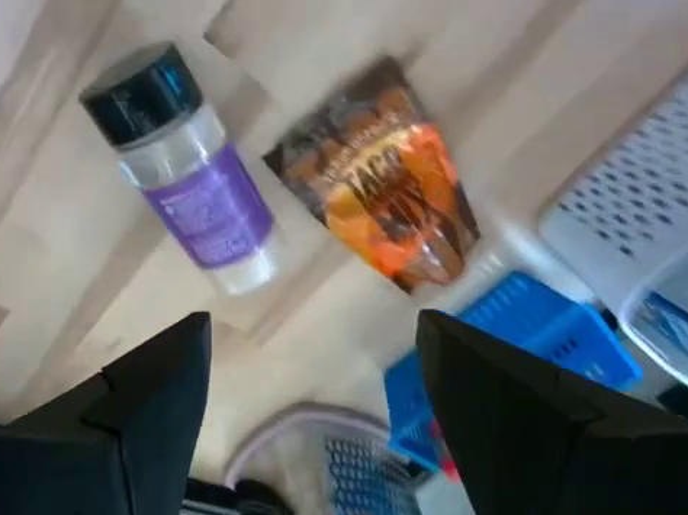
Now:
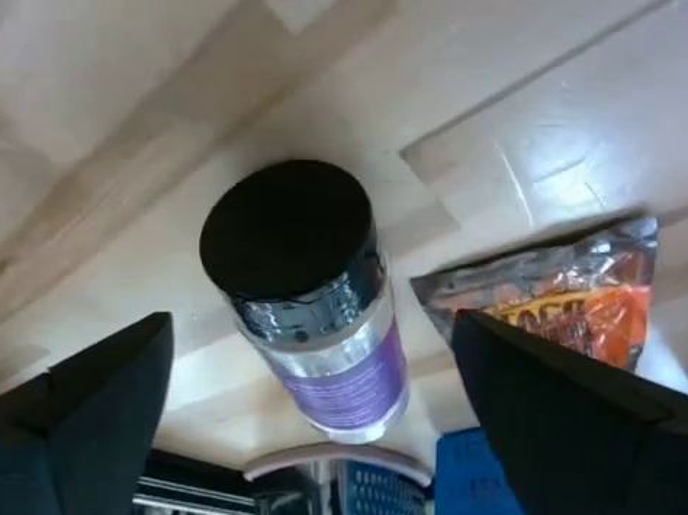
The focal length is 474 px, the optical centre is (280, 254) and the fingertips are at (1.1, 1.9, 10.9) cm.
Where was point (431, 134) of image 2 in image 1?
[219, 15]
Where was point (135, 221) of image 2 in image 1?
[50, 131]
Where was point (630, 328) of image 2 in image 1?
[437, 162]
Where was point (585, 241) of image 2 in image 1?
[361, 87]
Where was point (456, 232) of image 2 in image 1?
[270, 102]
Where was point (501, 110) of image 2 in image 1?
out of view
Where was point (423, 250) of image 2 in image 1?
[257, 126]
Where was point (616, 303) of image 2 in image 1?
[420, 146]
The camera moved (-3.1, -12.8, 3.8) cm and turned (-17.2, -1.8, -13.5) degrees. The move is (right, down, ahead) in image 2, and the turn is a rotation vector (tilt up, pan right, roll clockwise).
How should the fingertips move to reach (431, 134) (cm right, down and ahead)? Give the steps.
Match in image 1: (219, 15)
Lens distortion: small
With the camera's turn undone = (219, 15) rotated by (17.2, 1.8, 13.5) degrees = (312, -210)
Parallax in y = -210 - 134 = -344 px
Pixels from centre = -210 - 254 = -464 px
Depth = (focal length * move down - pixels from centre * move ahead) / parallax = (474 * (-12.8) - (-464) * 3.8) / (-344) = (-6067.2 - (-1763.2)) / (-344) = -4304 / (-344) = 12.5 cm
Right of the camera = (x - centre x) * depth / focal length = (431 - 280) * 12.5 / 474 = 4.0 cm
Down from the camera = (y - centre y) * depth / focal length = (134 - 254) * 12.5 / 474 = -3.2 cm
Offset = (right, down, depth) - fingertips = (4.0, -3.2, 12.5) - (1.1, 1.9, 10.9) = (2.9, -5.1, 1.6) cm
Would the fingertips close on that exact spot? no
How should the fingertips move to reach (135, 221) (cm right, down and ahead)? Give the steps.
Match in image 1: (50, 131)
Lens distortion: small
With the camera's turn undone = (50, 131) rotated by (17.2, 1.8, 13.5) degrees = (92, -94)
Parallax in y = -94 - 221 = -315 px
Pixels from centre = -94 - 254 = -348 px
Depth = (focal length * move down - pixels from centre * move ahead) / parallax = (474 * (-12.8) - (-348) * 3.8) / (-315) = (-6067.2 - (-1322.4)) / (-315) = -4744.8 / (-315) = 15.1 cm
Right of the camera = (x - centre x) * depth / focal length = (135 - 280) * 15.1 / 474 = -4.6 cm
Down from the camera = (y - centre y) * depth / focal length = (221 - 254) * 15.1 / 474 = -1.1 cm
Offset = (right, down, depth) - fingertips = (-4.6, -1.1, 15.1) - (1.1, 1.9, 10.9) = (-5.7, -3.0, 4.2) cm
Would the fingertips close on that exact spot? no
